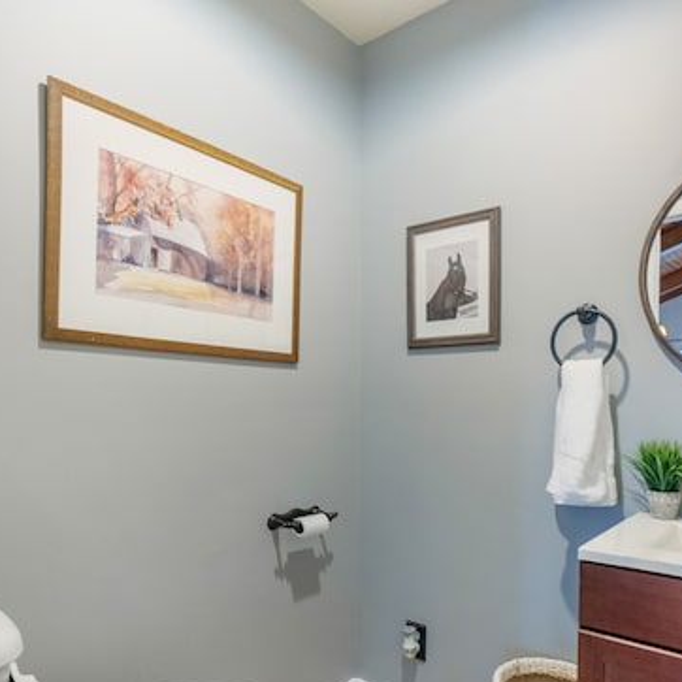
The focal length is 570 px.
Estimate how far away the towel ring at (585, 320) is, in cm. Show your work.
Endpoints: (549, 335), (618, 335)
Physical span ≈ 20.3 cm
Span in the image = 618 - 549 = 69 px
Distance from the camera = focal length × physical span / span in the image = 570 × 20.3 / 69 = 167.7 cm
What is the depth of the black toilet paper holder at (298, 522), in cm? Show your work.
Endpoints: (266, 524), (337, 516)
Physical span ≈ 23.3 cm
Span in the image = √((337 - 266)² + (524 - 516)²) = 71 px
Distance from the camera = focal length × physical span / span in the image = 570 × 23.3 / 71 = 187.1 cm
